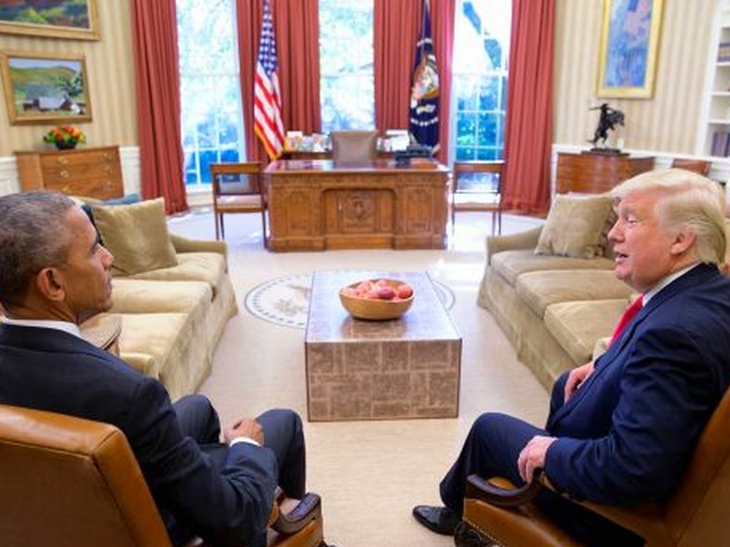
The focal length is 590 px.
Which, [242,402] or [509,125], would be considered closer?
[242,402]

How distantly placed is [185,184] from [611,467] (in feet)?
23.1

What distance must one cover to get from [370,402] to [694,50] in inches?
213

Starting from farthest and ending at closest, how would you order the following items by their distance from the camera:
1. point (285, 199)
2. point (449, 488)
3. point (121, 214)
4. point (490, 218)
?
point (490, 218) > point (285, 199) > point (121, 214) > point (449, 488)

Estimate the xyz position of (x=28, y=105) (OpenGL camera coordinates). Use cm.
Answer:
(-339, 170, -605)

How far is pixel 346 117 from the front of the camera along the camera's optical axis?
768 centimetres

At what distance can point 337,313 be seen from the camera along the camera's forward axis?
3.03m

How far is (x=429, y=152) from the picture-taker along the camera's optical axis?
6380 millimetres

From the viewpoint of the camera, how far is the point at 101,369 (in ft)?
3.58

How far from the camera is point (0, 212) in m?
1.12

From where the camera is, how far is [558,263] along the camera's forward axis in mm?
3723

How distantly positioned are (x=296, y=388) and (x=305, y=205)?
280 centimetres

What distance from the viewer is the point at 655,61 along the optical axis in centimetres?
621

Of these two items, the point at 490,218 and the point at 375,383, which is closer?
the point at 375,383

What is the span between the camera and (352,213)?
18.8ft

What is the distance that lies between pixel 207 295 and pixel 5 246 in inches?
93.4

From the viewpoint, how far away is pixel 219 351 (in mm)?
3599

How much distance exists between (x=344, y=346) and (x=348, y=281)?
0.90 meters

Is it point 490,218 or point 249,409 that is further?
point 490,218

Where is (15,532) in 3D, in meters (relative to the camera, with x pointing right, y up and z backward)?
(-0.59, -0.44, -1.02)

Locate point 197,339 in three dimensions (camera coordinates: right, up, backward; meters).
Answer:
(-0.88, -0.35, -3.12)

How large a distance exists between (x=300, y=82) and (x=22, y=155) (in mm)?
3122

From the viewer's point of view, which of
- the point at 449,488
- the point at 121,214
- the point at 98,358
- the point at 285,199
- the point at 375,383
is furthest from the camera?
the point at 285,199
